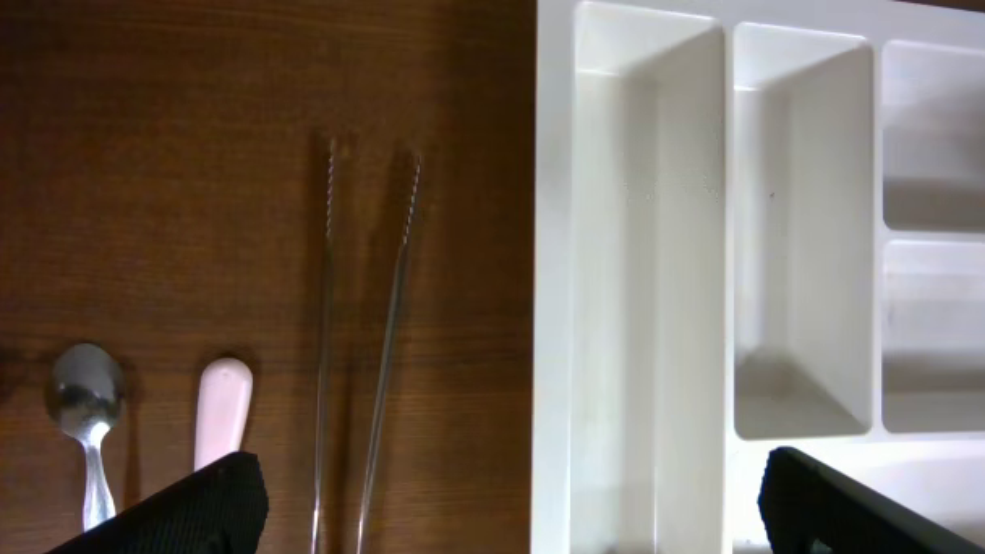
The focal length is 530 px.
Operator: If you slide a card upward over the picture from the bottom, which of the thin metal utensil at (405, 242) or the spoon at (85, 389) disappears sooner?
Robot: The spoon.
Operator: To push the thin metal utensil at (405, 242) closer to the spoon at (85, 389), which way in the camera image should the gripper shove it, left or right?
Robot: Left.
